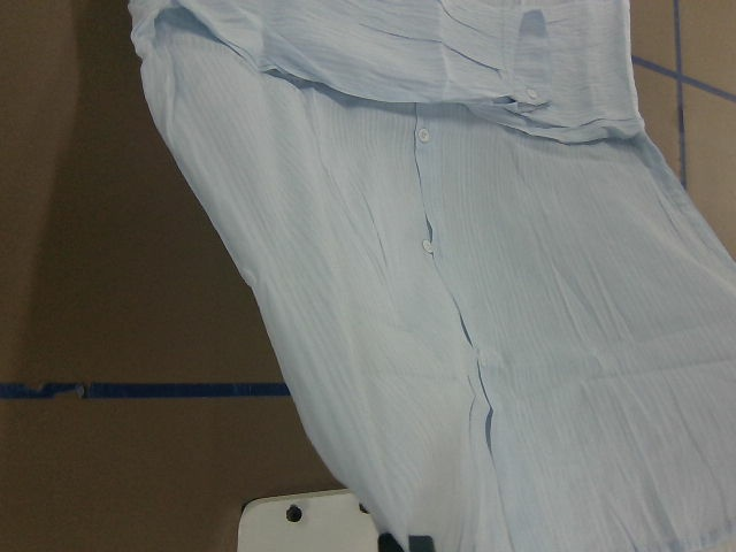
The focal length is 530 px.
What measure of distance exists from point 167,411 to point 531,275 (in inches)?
11.26

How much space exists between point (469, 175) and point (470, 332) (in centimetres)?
13.4

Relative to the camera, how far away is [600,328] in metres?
0.42

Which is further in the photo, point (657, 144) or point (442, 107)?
point (657, 144)

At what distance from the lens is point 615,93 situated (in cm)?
51.8

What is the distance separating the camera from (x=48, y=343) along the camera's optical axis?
1.089 ft

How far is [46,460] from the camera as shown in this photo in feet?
1.05

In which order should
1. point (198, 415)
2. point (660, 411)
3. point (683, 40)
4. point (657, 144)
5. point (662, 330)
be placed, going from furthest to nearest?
point (683, 40) → point (657, 144) → point (662, 330) → point (660, 411) → point (198, 415)

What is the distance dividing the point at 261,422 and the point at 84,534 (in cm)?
12.4

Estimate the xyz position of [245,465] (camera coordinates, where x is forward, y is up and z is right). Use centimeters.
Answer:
(36.8, -12.8, -8.5)

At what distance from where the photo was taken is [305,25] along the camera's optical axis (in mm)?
361

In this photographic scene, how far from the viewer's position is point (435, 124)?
1.399 feet

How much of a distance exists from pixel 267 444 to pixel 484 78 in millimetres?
338

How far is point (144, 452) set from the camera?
34.4 cm

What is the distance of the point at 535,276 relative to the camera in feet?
1.39

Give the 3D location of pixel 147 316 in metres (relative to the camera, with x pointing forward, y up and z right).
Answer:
(0.357, -0.025, -0.148)

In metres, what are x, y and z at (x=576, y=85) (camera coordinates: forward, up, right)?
(0.506, 0.183, 0.197)

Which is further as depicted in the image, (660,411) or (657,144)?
(657,144)

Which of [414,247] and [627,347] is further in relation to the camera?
[627,347]

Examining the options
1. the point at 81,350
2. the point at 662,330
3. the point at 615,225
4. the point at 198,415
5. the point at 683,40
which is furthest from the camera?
the point at 683,40

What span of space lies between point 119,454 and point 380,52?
0.33m

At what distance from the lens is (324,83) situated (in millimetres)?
374

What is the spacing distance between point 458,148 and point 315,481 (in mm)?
279
